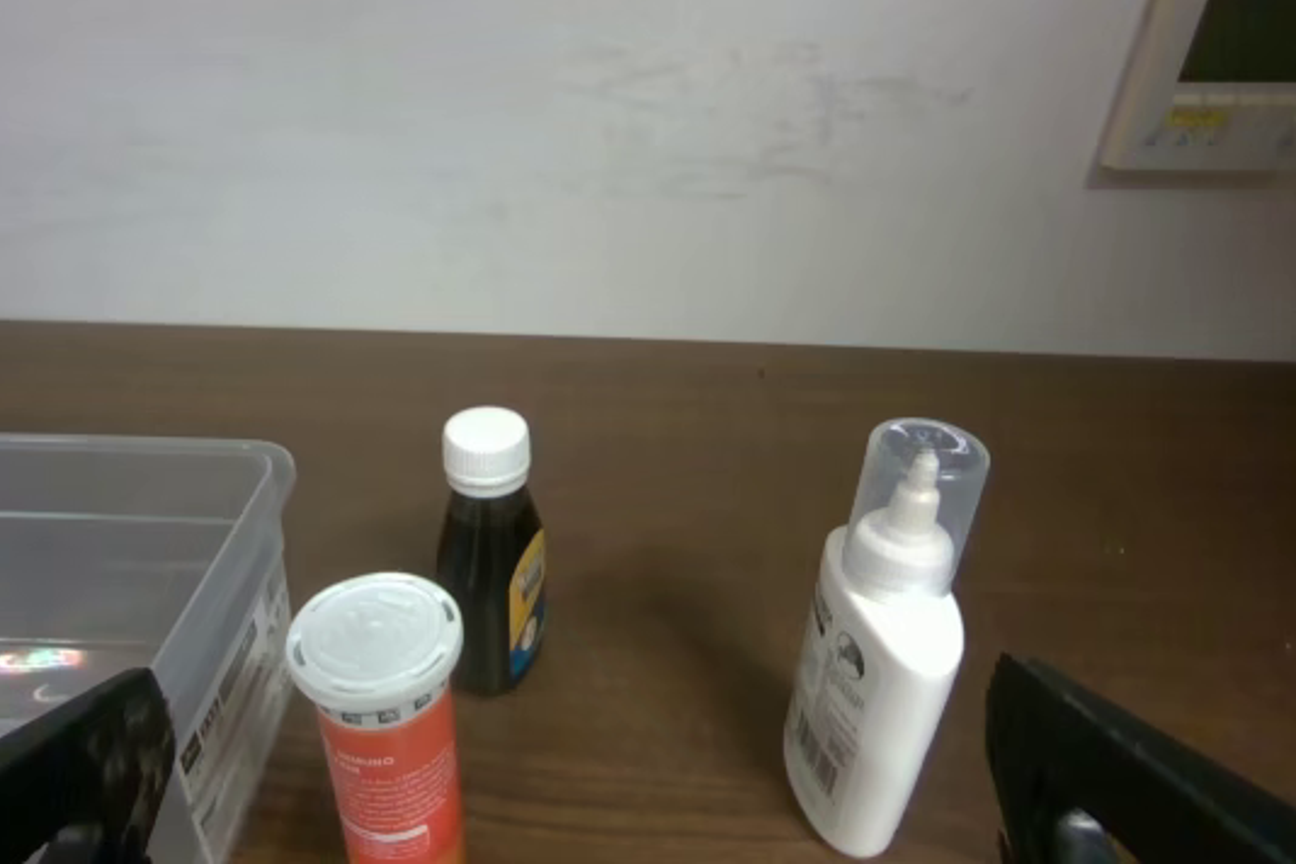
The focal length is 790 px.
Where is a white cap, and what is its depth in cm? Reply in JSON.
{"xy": [486, 452], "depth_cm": 26.1}
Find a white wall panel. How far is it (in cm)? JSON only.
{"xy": [1229, 83], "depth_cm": 48.9}
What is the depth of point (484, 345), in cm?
60.7
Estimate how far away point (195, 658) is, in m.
0.21
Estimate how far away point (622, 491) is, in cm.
43.8
